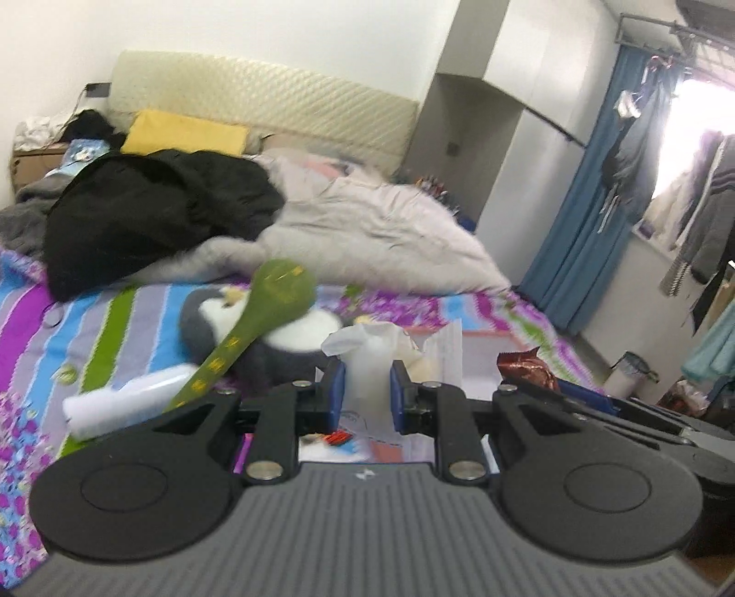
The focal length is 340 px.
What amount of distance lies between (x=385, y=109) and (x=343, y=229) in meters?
1.342

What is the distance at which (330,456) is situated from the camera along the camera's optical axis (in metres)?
0.432

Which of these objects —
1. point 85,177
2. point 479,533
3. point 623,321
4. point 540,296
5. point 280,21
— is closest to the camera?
point 479,533

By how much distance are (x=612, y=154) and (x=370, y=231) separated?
1.437 meters

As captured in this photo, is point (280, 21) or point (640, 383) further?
point (640, 383)

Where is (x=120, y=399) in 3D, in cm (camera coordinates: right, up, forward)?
(-31.7, -14.2, 34.1)

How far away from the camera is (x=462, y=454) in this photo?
66 mm

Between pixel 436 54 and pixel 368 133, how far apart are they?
729mm

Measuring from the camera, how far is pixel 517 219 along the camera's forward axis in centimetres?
217.5

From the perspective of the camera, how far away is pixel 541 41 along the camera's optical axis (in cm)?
141.1

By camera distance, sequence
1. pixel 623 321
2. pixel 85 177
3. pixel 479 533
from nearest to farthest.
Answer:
pixel 479 533
pixel 85 177
pixel 623 321

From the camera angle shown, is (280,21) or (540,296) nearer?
(280,21)

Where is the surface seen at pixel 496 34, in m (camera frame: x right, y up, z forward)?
(0.688, 1.351, 1.358)

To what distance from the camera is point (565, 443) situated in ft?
0.202

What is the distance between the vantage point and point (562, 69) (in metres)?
1.547

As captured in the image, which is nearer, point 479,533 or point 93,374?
point 479,533

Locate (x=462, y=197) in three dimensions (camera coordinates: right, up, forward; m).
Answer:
(0.638, 0.610, 2.197)

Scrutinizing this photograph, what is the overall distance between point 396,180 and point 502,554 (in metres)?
2.209

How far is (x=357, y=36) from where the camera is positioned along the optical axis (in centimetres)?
161.8

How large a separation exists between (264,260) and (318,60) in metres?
1.570

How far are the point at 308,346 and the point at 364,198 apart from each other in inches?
34.04

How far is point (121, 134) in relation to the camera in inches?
50.68

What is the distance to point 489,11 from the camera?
1.372 metres
